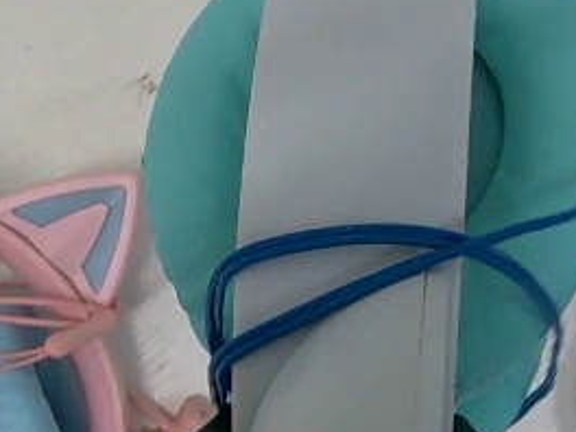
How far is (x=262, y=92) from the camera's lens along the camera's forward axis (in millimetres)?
114

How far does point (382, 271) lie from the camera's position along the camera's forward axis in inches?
4.13

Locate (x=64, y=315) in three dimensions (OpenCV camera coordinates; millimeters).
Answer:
(-73, 33, 289)

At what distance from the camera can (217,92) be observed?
5.39 inches

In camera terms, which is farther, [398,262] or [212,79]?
[212,79]

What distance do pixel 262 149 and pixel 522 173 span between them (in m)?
0.05

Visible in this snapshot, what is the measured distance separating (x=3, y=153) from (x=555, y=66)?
25.6 centimetres

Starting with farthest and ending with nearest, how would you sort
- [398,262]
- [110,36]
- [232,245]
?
[110,36], [232,245], [398,262]

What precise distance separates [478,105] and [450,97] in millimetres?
31

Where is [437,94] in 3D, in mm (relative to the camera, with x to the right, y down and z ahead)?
(19, -15, 111)

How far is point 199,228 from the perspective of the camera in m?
0.14

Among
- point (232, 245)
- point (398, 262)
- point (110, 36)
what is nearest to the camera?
point (398, 262)

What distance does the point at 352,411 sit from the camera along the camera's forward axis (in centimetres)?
10.2

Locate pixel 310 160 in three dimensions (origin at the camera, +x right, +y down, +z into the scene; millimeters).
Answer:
(3, -7, 110)

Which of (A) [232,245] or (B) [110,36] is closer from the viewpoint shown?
(A) [232,245]

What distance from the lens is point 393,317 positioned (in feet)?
0.34

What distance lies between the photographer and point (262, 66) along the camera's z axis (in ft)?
0.38

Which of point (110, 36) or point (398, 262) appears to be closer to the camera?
point (398, 262)

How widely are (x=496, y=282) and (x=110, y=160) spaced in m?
0.24

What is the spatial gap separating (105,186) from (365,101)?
19.5 cm

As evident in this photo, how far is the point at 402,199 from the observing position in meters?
0.11

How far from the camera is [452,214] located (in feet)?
0.35

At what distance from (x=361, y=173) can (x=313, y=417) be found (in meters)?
0.03
